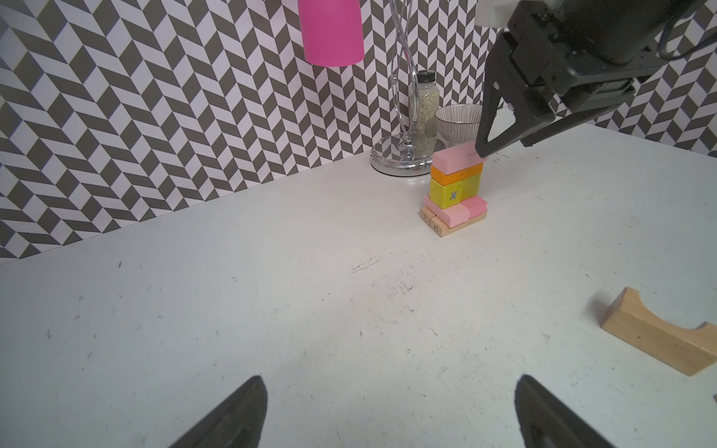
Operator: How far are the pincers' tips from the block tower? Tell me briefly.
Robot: It's 26.3 cm.
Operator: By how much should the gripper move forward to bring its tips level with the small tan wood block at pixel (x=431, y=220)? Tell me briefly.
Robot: 25.0 cm ahead.
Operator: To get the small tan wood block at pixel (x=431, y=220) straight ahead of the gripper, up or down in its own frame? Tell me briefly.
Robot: It's down in the gripper's frame.
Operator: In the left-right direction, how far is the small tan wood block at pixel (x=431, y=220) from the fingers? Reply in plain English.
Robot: For the small tan wood block at pixel (x=431, y=220): 6.4 cm to the right.
